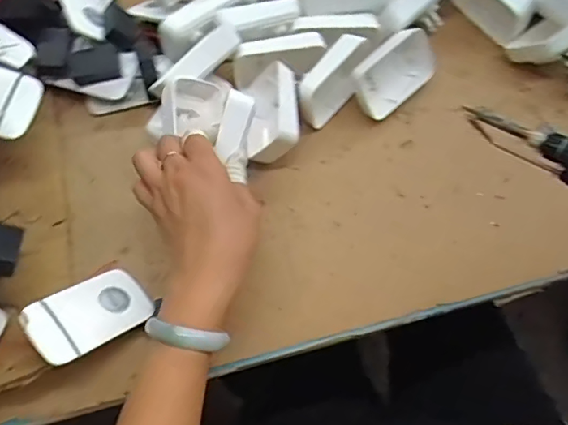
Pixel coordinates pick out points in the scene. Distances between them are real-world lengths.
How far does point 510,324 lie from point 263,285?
28.1 centimetres

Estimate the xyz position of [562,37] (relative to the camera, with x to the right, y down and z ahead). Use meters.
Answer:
(0.294, -0.184, 0.544)

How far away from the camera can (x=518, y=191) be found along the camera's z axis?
0.503 meters

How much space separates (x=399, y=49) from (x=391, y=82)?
35 millimetres

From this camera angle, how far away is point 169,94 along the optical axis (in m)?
0.445

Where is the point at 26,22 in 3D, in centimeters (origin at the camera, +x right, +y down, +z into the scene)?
(-25.1, -18.6, 50.3)

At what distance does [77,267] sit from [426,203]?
0.332 m

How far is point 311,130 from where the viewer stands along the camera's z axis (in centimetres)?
52.9

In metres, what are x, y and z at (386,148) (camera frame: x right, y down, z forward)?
(0.106, -0.066, 0.530)

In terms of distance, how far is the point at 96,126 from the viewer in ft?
1.744

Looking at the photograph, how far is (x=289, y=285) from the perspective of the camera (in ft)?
1.536

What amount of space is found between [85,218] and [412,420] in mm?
409

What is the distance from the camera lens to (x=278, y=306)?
462 millimetres

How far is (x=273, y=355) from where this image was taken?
440 mm

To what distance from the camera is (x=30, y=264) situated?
460mm

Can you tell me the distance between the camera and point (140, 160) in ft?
1.332

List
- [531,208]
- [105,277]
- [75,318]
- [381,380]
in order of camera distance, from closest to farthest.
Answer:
[75,318] < [105,277] < [531,208] < [381,380]

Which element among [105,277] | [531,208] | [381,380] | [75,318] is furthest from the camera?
[381,380]

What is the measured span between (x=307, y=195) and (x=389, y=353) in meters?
0.206

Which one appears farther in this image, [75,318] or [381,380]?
[381,380]

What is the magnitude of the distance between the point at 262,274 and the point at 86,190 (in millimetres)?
191

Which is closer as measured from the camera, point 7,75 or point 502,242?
point 7,75
